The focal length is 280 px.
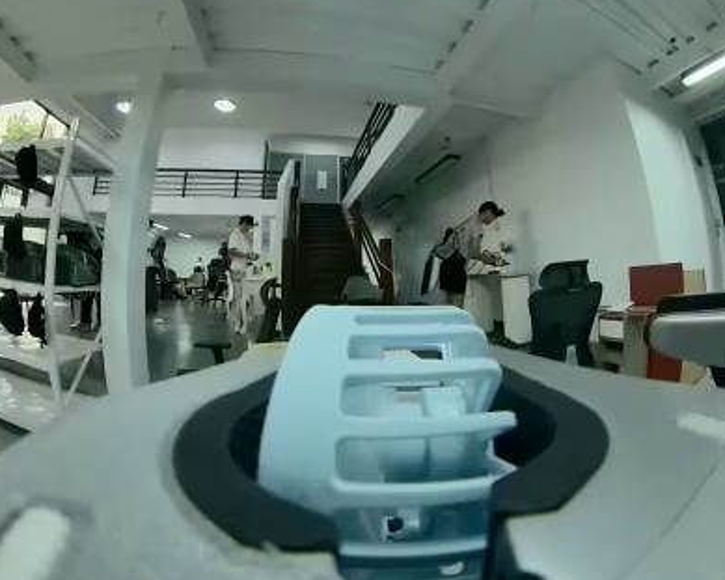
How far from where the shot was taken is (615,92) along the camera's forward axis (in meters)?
1.41

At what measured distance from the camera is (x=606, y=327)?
1757 millimetres

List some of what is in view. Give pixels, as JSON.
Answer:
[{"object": "small pale-blue slatted plastic fan", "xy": [388, 437]}]

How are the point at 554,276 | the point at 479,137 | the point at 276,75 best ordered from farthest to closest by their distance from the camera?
the point at 479,137, the point at 276,75, the point at 554,276

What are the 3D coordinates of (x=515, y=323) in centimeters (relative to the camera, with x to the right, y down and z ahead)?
(155.4, 40.9, 274.3)

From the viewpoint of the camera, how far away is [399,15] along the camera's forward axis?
4.262ft

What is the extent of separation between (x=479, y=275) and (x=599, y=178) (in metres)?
1.65

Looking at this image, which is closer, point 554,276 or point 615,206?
point 554,276

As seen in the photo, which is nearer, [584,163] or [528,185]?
[584,163]

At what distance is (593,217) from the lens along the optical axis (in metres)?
2.02

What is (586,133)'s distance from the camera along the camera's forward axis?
1.84 metres

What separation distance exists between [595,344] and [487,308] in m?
1.48

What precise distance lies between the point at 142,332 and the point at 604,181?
3.86m

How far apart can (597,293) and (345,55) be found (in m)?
2.54

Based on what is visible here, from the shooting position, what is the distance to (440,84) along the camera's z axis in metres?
1.94

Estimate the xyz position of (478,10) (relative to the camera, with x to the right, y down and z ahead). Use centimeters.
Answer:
(78.3, -183.6, 117.7)

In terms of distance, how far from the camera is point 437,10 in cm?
122.3

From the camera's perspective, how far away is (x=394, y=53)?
67.11 inches
